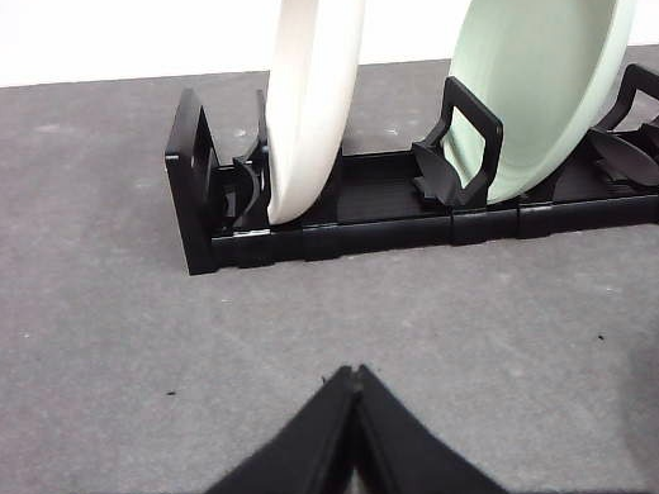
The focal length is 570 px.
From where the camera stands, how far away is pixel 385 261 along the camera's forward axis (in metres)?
0.362

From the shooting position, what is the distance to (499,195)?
35.4cm

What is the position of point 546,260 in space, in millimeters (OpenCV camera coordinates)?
(136, 8, 355)

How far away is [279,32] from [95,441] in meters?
0.312

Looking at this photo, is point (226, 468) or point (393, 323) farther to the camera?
point (393, 323)

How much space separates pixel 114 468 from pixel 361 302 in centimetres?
15.1

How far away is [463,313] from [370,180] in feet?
0.546

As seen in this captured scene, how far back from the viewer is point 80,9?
67.9 cm

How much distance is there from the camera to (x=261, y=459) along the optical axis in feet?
0.287

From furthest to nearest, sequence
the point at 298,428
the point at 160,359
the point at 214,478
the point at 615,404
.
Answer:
1. the point at 160,359
2. the point at 615,404
3. the point at 214,478
4. the point at 298,428

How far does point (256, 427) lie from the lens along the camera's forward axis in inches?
10.11

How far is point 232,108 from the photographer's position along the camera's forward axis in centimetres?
61.6

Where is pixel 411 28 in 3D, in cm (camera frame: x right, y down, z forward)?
(10.3, -27.3, 73.0)

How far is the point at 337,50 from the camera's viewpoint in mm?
268

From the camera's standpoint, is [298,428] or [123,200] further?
[123,200]

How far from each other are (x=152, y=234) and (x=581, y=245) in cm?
28.6

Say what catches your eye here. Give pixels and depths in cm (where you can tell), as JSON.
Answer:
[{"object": "cream plate", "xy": [314, 84], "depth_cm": 27.3}, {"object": "green plate", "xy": [540, 77], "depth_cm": 37.4}, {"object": "plate rack", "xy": [358, 215]}]

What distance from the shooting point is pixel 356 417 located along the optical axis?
10.7 centimetres
